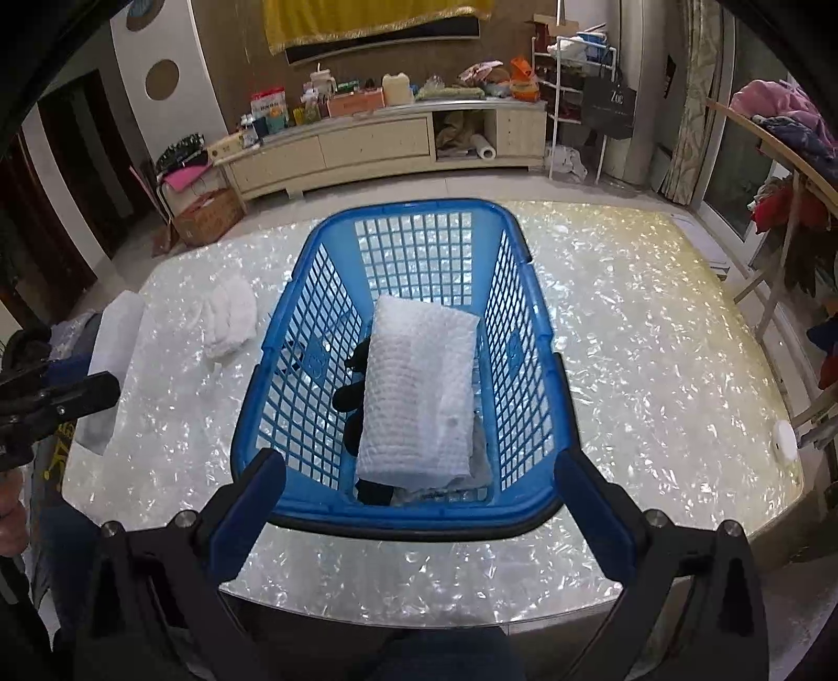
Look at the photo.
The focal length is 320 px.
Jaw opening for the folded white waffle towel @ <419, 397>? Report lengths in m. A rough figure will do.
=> 0.08 m
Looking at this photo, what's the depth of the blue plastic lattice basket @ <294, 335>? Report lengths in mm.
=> 220 mm
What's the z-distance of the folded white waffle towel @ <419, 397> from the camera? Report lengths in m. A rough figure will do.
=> 0.20 m
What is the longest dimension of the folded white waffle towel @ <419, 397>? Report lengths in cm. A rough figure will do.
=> 13 cm
